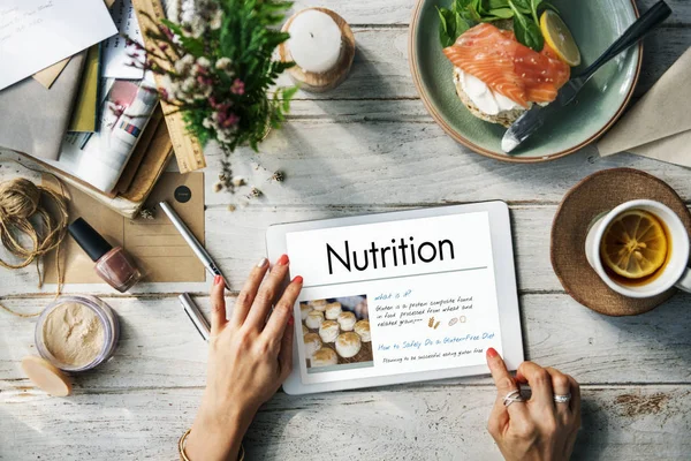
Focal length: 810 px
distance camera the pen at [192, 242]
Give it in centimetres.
67.0 centimetres, roughly.
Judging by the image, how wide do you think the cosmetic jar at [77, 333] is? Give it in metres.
Somewhere near 0.070 metres.
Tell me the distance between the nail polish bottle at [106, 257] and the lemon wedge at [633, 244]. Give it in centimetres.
I get 41.9 centimetres.
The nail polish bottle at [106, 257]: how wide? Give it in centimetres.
It measures about 2.8 centimetres.
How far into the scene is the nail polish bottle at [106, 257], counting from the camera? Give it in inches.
That's 25.8 inches.
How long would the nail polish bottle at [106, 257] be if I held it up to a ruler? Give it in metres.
Looks like 0.070 metres.
